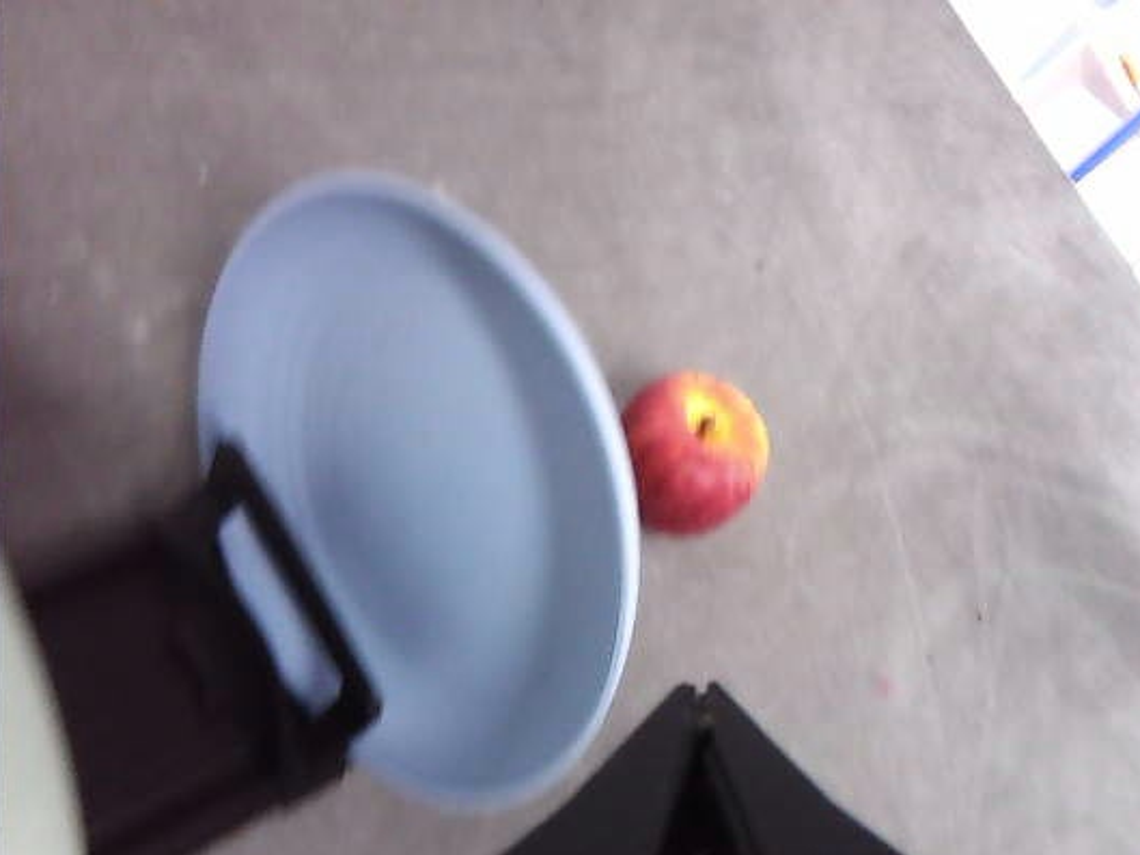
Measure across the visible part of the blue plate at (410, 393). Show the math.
Real size ≈ 19.6 cm
Edge pixels: (285, 191), (576, 756)
Size in pixels = √((576 - 285)² + (756 - 191)²) = 636 px
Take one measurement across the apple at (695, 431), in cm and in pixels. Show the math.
Real size ≈ 7.3 cm
Edge pixels: (684, 373), (714, 525)
Size in pixels = √((714 - 684)² + (525 - 373)²) = 155 px
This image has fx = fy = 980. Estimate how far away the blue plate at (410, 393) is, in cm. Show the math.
Depth = focal length · real size / size in pixels = 980 · 19.6 / 636 = 30.2 cm
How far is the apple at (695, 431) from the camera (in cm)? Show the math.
Depth = focal length · real size / size in pixels = 980 · 7.3 / 155 = 46.2 cm
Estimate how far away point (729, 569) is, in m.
0.50
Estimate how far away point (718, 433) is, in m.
0.45
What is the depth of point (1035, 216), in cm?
76.0
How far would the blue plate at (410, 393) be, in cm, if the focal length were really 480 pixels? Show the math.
Depth = focal length · real size / size in pixels = 480 · 19.6 / 636 = 14.8 cm
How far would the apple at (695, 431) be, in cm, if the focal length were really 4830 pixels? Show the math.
Depth = focal length · real size / size in pixels = 4830 · 7.3 / 155 = 227.5 cm
